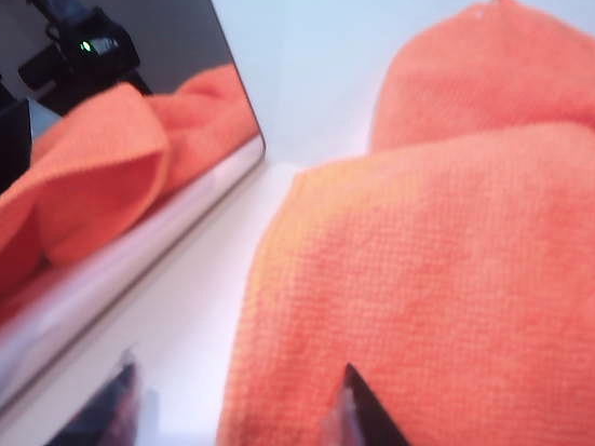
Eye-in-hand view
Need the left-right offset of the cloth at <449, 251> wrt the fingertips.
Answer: That's 4.6 cm to the right.
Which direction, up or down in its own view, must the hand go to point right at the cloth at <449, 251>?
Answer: It has to go up to point at the cloth at <449, 251>.
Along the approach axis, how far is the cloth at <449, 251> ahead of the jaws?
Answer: I'd say 2.6 cm.
